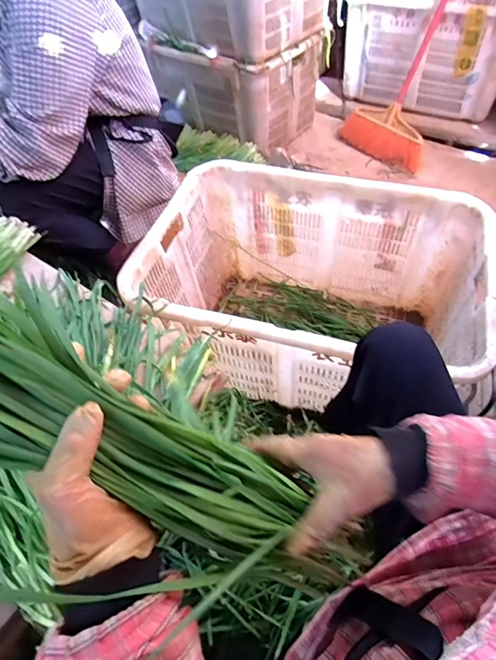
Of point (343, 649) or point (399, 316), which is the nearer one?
point (343, 649)

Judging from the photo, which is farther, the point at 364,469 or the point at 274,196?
the point at 274,196

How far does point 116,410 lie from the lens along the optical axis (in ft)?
0.913

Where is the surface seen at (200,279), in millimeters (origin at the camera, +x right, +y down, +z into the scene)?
(-122, -130, 1057)

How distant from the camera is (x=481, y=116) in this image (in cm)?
144.8

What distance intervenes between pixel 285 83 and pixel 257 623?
1.496 m

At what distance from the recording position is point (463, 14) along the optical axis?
49.67 inches

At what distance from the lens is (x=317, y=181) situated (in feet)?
2.925

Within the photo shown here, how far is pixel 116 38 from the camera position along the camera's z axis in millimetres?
850

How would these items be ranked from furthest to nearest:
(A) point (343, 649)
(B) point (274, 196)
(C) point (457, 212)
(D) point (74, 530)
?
1. (B) point (274, 196)
2. (C) point (457, 212)
3. (A) point (343, 649)
4. (D) point (74, 530)

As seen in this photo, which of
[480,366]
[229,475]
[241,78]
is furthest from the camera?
[241,78]

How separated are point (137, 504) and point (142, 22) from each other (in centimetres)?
168.8

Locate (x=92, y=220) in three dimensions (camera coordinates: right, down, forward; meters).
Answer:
(-0.375, -0.265, 0.997)

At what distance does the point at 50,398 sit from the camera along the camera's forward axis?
26.7 centimetres

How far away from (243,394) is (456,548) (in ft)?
1.801

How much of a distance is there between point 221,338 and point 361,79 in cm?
138.9

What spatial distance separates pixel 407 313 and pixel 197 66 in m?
1.090

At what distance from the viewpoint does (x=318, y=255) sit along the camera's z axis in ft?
3.498

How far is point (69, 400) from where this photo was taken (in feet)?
0.883

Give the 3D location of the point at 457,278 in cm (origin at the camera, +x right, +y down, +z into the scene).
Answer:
(47.0, -11.5, 88.4)

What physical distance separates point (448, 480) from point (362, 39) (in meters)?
1.714

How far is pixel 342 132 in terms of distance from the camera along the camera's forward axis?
1.585 metres

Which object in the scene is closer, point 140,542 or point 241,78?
point 140,542
